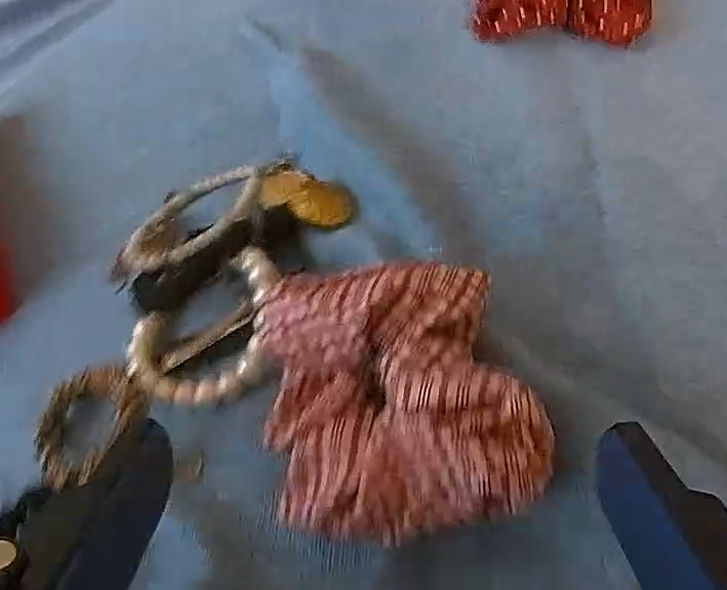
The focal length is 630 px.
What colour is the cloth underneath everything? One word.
blue
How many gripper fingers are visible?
two
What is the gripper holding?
nothing
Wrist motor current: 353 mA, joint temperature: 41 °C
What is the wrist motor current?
353 mA
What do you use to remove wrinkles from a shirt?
an iron
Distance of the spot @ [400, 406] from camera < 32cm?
Yes.
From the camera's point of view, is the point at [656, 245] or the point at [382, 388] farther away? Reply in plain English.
The point at [656, 245] sits farther back.
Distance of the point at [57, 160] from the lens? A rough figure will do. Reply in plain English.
36cm or so.
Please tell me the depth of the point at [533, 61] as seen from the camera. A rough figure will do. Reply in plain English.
29cm.
